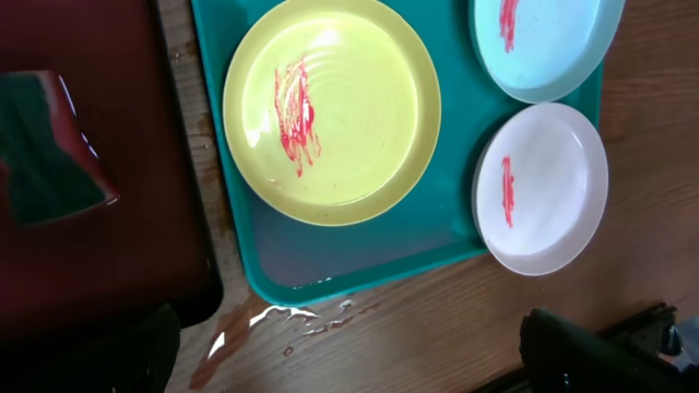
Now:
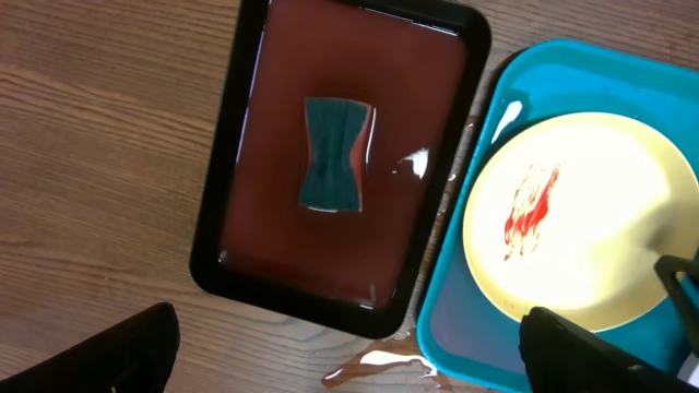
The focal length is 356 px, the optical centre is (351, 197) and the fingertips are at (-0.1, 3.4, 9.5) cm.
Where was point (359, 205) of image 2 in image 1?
[106, 195]
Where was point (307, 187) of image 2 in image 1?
[16, 203]
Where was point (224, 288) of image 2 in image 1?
out of view
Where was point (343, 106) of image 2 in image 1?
[0, 85]
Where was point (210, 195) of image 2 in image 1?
out of view
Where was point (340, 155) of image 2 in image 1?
[37, 146]
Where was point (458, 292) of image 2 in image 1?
[272, 228]
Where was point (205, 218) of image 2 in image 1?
out of view
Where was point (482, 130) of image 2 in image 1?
[202, 54]
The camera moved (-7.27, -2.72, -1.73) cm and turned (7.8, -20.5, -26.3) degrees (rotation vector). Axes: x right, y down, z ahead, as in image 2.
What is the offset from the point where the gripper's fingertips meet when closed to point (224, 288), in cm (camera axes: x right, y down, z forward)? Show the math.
Same point in image 1: out of view, so can't triangulate
Estimated depth ≈ 31.7 cm
Right of the camera = (x − centre x) × depth ÷ focal length = (224 − 351) × 31.7 ÷ 356 = -11.3 cm
Down from the camera = (y − centre y) × depth ÷ focal length = (288 − 197) × 31.7 ÷ 356 = 8.1 cm
From the fingertips = (right, down, depth) − fingertips = (-11.3, 8.1, 31.7) − (-0.1, 3.4, 9.5) = (-11.2, 4.7, 22.2) cm
Would closing now pinch that exact spot? no
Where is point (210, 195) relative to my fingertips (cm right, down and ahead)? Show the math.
Same point in image 1: out of view, so can't triangulate
Estimated depth ≈ 30.4 cm
Right of the camera = (x − centre x) × depth ÷ focal length = (210 − 351) × 30.4 ÷ 356 = -12.0 cm
Down from the camera = (y − centre y) × depth ÷ focal length = (195 − 197) × 30.4 ÷ 356 = -0.2 cm
From the fingertips = (right, down, depth) − fingertips = (-12.0, -0.2, 30.4) − (-0.1, 3.4, 9.5) = (-11.9, -3.6, 20.9) cm
Would closing now pinch that exact spot? no
